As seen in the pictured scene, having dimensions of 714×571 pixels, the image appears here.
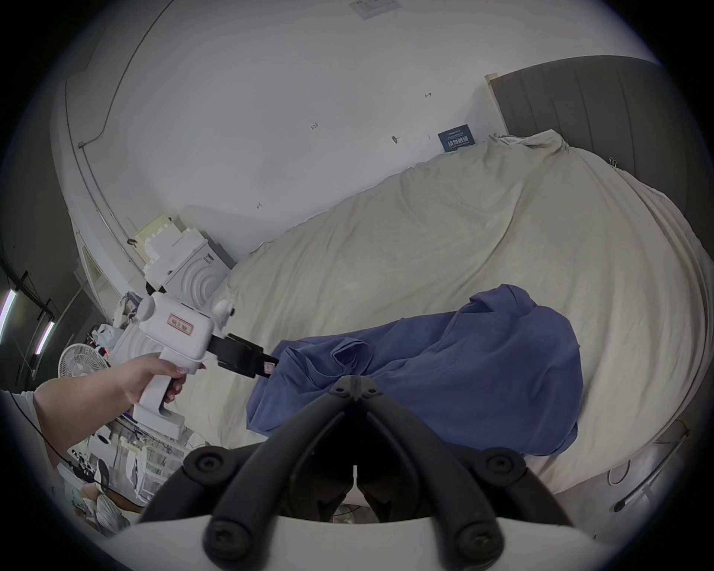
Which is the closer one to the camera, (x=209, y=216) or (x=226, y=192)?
(x=226, y=192)

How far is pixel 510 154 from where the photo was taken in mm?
474

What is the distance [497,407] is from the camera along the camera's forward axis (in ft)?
0.44

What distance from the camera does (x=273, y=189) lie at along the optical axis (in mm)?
1214

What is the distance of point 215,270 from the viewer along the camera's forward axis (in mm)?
1459

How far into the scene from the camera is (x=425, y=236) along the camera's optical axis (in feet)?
1.39

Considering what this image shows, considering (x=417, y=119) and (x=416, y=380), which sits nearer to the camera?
(x=416, y=380)

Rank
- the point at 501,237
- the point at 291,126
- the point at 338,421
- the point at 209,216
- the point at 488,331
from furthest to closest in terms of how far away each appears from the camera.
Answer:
the point at 209,216 > the point at 291,126 > the point at 501,237 > the point at 488,331 > the point at 338,421

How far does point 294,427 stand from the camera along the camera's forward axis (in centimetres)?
6.0

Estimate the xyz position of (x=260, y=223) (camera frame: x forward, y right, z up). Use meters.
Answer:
(1.404, -0.712, 0.460)

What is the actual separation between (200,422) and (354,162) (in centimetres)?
128.9

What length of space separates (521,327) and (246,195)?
1.59 m

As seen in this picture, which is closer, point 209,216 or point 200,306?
point 200,306

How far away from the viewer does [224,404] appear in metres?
0.36

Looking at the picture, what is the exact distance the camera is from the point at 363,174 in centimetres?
107.9

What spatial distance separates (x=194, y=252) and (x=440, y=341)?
1782 millimetres

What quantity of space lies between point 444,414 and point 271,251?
110.8 centimetres

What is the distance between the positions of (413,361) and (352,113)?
1170 mm

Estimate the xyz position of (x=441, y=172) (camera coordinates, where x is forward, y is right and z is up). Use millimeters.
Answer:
(658, 305, 411)

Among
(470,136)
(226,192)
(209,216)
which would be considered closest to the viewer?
(470,136)

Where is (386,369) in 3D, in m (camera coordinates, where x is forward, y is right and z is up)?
(0.235, 0.034, -0.098)

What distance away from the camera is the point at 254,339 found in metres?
0.49

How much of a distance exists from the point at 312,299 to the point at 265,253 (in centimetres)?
81.2
